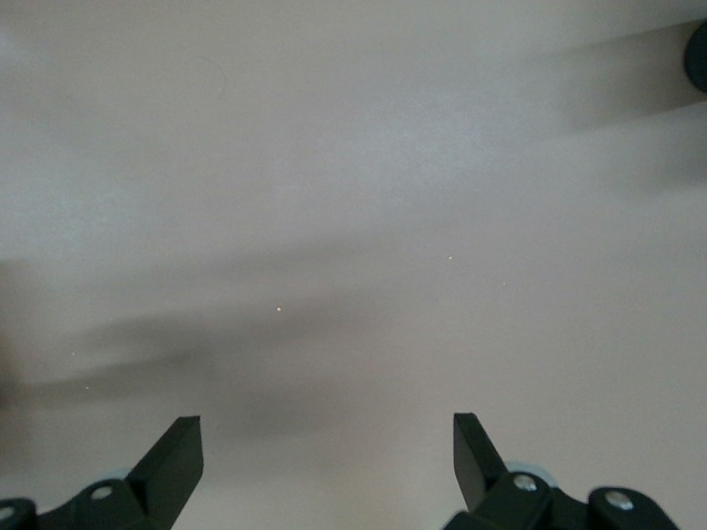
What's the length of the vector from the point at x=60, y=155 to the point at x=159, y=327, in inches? 10.6 inches
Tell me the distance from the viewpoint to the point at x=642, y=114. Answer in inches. 21.1 inches
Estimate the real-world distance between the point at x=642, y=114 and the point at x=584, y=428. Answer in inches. 17.1 inches
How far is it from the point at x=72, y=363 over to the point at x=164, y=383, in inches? 5.4 inches
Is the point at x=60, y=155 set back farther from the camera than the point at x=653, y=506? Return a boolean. True
